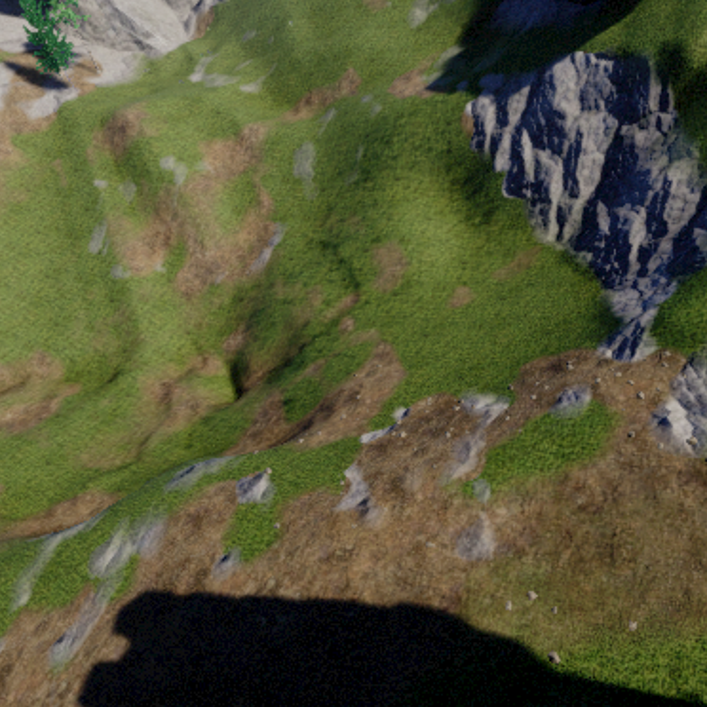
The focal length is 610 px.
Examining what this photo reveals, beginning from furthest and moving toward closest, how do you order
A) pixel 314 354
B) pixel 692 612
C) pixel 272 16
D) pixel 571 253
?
pixel 272 16 > pixel 314 354 > pixel 571 253 > pixel 692 612

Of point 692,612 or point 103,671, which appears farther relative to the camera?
point 103,671

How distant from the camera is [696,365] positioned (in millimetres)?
23226

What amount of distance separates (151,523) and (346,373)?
42.6ft

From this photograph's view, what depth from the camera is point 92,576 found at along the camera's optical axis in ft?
83.5

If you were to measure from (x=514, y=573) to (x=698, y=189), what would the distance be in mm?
21224

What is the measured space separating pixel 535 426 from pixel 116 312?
114 feet

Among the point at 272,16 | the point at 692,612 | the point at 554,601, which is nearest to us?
the point at 692,612

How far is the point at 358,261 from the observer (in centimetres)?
4086

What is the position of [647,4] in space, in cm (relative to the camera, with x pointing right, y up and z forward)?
(1696, 2032, 3513)

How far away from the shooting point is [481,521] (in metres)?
21.4

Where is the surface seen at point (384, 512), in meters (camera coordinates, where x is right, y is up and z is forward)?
(1.08, -5.81, 23.04)

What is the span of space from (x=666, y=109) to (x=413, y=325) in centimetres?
1779

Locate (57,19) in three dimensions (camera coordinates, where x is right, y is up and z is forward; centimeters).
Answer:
(-3034, 3419, 5854)

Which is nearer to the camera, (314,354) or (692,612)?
(692,612)

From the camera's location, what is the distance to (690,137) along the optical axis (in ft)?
102

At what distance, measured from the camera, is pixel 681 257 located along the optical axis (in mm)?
27613

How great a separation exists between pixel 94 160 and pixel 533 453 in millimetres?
48894

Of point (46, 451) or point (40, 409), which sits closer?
point (46, 451)

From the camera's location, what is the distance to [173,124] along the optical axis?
54402mm

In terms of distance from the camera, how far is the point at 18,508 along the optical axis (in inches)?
1347

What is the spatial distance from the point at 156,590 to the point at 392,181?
103 ft

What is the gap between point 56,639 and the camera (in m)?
23.7
